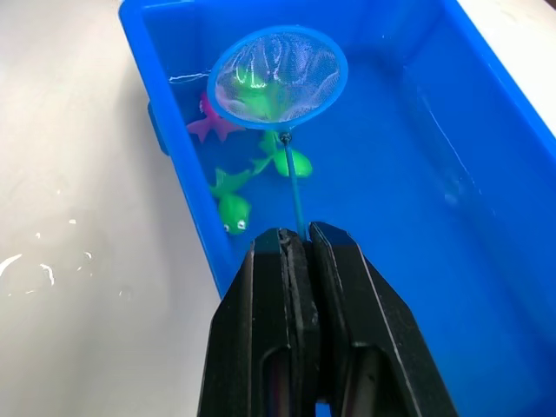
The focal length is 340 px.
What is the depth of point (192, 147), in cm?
15.6
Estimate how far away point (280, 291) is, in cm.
6.3
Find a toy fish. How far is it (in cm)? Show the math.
Location: (233, 209)
Opposite edges: (234, 194), (234, 234)
Size in the image = 234 - 194 = 40 px
True size ~ 2.3 cm
Depth = focal length * true size / size in the image = 340 * 2.3 / 40 = 19.5 cm
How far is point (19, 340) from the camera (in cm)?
16.2
